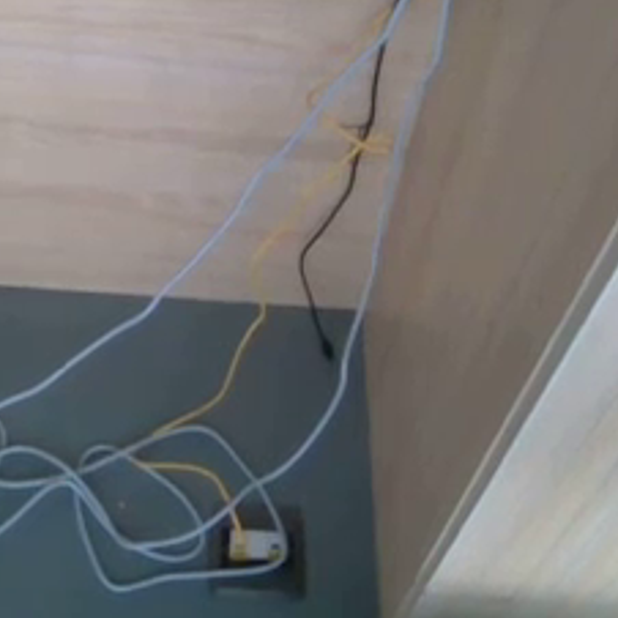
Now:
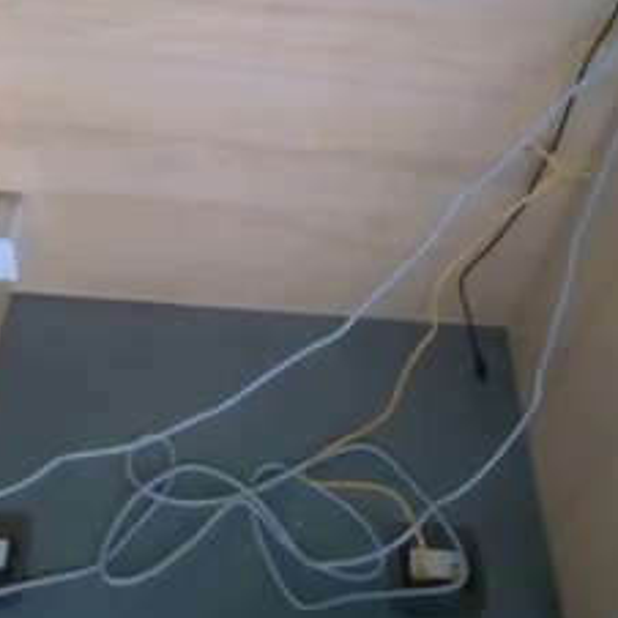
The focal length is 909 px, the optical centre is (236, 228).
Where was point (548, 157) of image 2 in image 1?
[358, 135]
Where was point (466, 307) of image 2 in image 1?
[307, 289]
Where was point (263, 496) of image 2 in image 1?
[87, 477]
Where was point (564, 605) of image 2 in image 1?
[380, 585]
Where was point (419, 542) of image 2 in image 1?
[234, 522]
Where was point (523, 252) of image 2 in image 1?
[361, 234]
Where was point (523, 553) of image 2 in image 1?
[347, 534]
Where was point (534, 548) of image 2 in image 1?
[359, 529]
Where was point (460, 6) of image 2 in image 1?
out of view
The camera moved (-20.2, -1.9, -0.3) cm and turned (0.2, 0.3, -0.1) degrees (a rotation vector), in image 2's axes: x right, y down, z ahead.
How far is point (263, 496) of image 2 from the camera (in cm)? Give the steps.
In image 1: (87, 477)
Lens distortion: small
Without the rotation = (87, 477) rotated by (-0.2, -0.3, 0.1) degrees = (82, 480)
Shift in x = 82 − 263 = -181 px
Pixels from centre = 82 − 236 = -154 px
Depth = (focal length × move right − pixels from centre × move ahead) / shift = (909 × (-20.2) − (-154) × (-0.3)) / (-181) = (-18361.8 − 46.2) / (-181) = -18408 / (-181) = 101.7 cm
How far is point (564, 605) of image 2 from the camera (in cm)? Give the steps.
In image 1: (380, 585)
Lens distortion: small
Without the rotation = (380, 585) rotated by (-0.2, -0.3, 0.1) degrees = (375, 589)
Shift in x = 375 − 564 = -189 px
Pixels from centre = 375 − 236 = 139 px
Depth = (focal length × move right − pixels from centre × move ahead) / shift = (909 × (-20.2) − 139 × (-0.3)) / (-189) = (-18361.8 − (-41.7)) / (-189) = -18320.1 / (-189) = 96.9 cm
